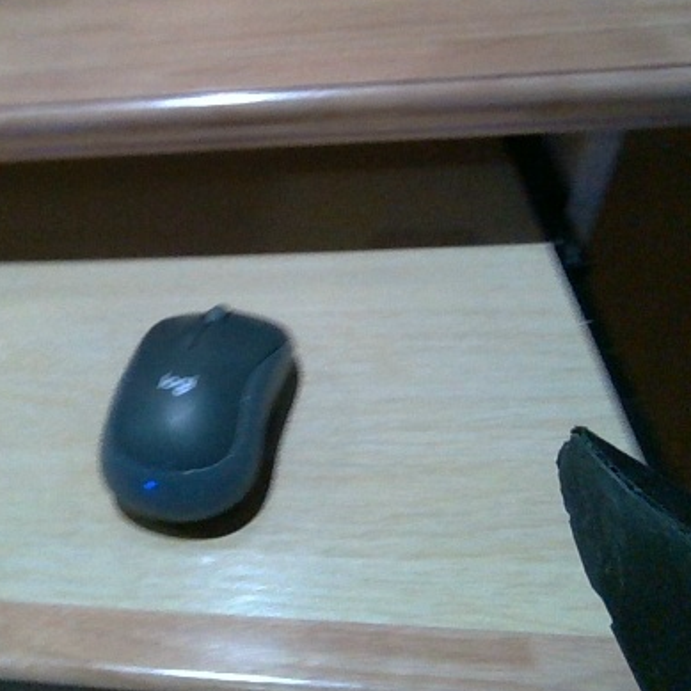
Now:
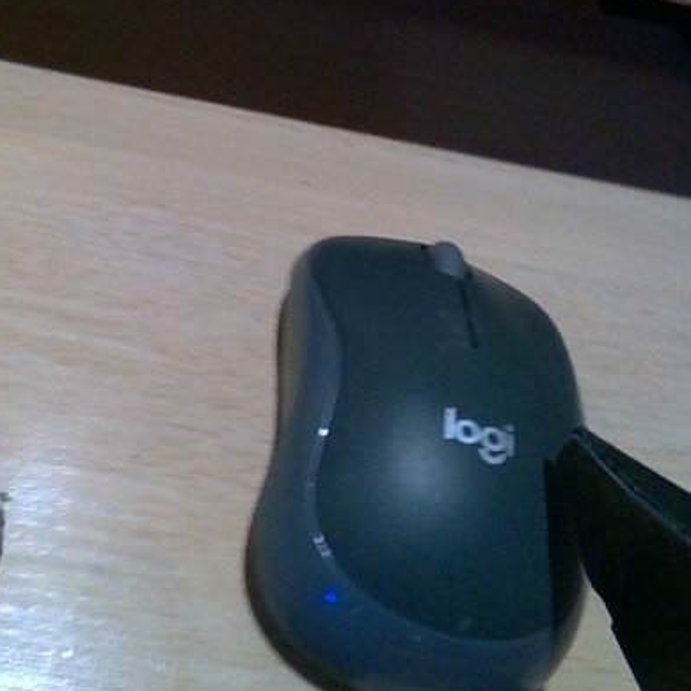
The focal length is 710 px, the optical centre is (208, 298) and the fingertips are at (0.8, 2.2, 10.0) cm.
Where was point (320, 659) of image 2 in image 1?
[132, 505]
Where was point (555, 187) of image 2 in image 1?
[361, 260]
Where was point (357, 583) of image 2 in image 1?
[124, 456]
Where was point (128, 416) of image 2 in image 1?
[66, 424]
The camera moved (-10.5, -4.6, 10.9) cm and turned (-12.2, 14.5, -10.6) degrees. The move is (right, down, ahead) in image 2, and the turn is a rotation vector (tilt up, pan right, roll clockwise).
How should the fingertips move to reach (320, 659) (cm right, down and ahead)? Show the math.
Same point in image 1: (132, 505)
Lens distortion: small
Corrected for the turn = (132, 505) rotated by (12.2, -14.5, 10.6) degrees = (-77, 322)
Shift in x = -77 − 320 = -397 px
Pixels from centre = -77 − 208 = -285 px
Depth = (focal length × move right − pixels from centre × move ahead) / shift = (710 × (-10.5) − (-285) × 10.9) / (-397) = (-7455 − (-3106.5)) / (-397) = -4348.5 / (-397) = 11.0 cm
Right of the camera = (x − centre x) × depth / focal length = (320 − 208) × 11.0 / 710 = 1.7 cm
Down from the camera = (y − centre y) × depth / focal length = (659 − 298) × 11.0 / 710 = 5.6 cm
Offset = (right, down, depth) − fingertips = (1.7, 5.6, 11.0) − (0.8, 2.2, 10.0) = (0.9, 3.4, 1.0) cm
Between the fingers? no
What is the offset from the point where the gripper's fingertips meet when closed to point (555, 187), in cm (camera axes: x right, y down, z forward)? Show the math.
Same point in image 1: (361, 260)
Lens distortion: small
Corrected for the turn = (361, 260) rotated by (12.2, -14.5, 10.6) degrees = (200, 120)
Shift in x = 200 − 555 = -355 px
Pixels from centre = 200 − 208 = -8 px
Depth = (focal length × move right − pixels from centre × move ahead) / shift = (710 × (-10.5) − (-8) × 10.9) / (-355) = (-7455 − (-87.2)) / (-355) = -7367.8 / (-355) = 20.8 cm
Right of the camera = (x − centre x) × depth / focal length = (555 − 208) × 20.8 / 710 = 10.2 cm
Down from the camera = (y − centre y) × depth / focal length = (187 − 298) × 20.8 / 710 = -3.3 cm
Offset = (right, down, depth) − fingertips = (10.2, -3.3, 20.8) − (0.8, 2.2, 10.0) = (9.4, -5.5, 10.8) cm
Between the fingers? no
